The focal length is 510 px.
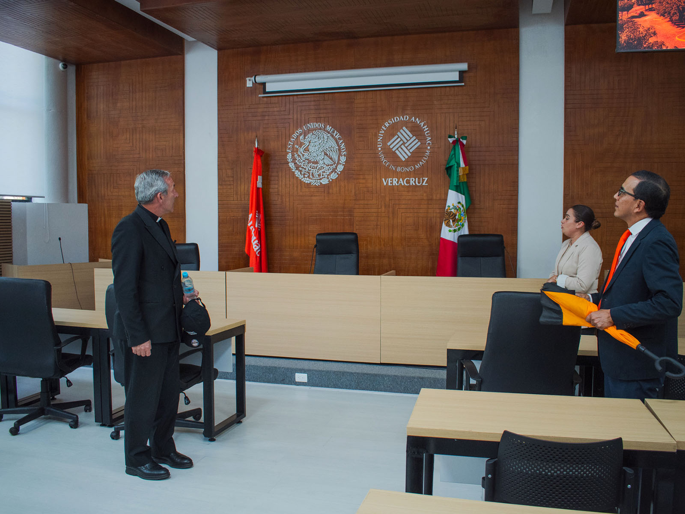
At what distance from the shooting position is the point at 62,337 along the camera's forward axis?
13.0 feet

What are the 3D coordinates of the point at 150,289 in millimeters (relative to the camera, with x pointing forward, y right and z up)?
(2681, -1003, -171)

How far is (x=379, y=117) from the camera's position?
231 inches

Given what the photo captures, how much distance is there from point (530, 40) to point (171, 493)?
5369mm

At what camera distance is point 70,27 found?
18.1 feet

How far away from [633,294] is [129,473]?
8.80ft

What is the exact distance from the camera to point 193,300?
2852mm

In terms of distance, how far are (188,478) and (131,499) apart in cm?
31

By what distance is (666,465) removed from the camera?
1475 millimetres

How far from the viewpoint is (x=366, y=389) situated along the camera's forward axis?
433cm

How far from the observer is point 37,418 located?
3.61 metres

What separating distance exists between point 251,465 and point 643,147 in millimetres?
4913

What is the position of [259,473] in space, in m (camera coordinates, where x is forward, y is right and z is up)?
(2.86, -0.46, -1.21)

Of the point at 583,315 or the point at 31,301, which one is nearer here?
the point at 583,315

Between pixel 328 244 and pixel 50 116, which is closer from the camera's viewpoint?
pixel 328 244

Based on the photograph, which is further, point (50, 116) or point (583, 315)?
point (50, 116)

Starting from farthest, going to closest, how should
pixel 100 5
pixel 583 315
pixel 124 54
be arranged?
pixel 124 54 > pixel 100 5 > pixel 583 315

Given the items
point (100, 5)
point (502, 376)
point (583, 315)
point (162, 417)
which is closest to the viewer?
point (583, 315)

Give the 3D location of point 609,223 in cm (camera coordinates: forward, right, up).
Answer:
(534, 282, 35)

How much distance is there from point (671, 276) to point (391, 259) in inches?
161

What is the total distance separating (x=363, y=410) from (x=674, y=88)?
14.8ft

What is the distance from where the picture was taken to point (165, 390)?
2875mm

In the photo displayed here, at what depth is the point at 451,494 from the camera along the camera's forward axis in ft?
8.47
